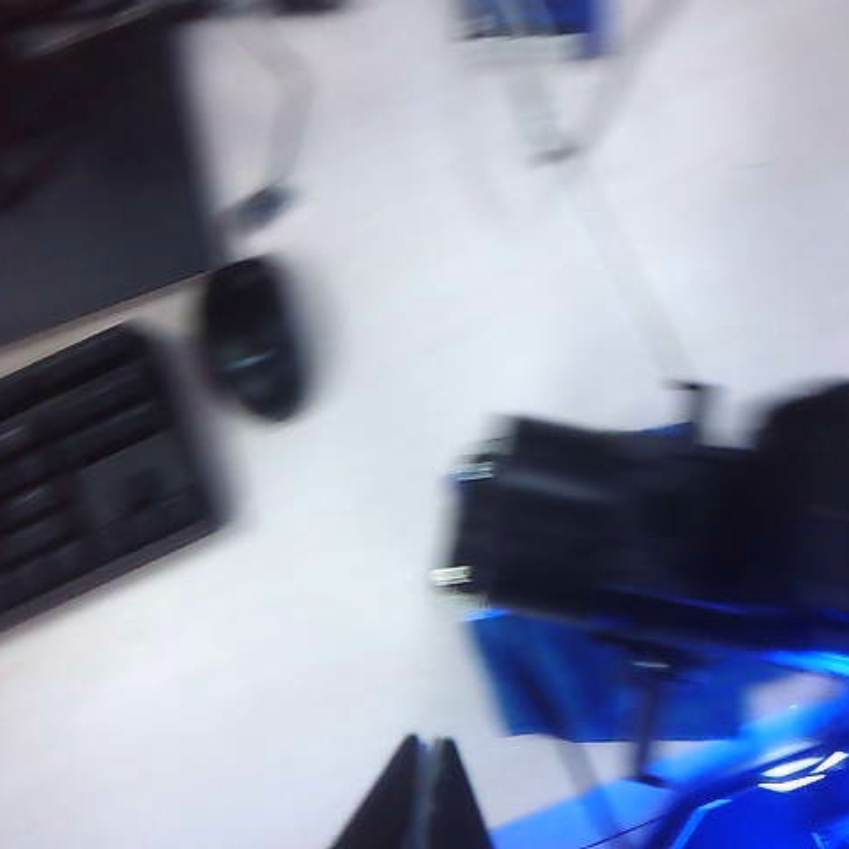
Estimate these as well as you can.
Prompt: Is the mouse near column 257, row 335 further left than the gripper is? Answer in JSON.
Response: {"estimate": true}

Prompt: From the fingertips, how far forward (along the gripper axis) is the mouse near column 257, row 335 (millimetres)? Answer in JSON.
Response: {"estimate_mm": 374}

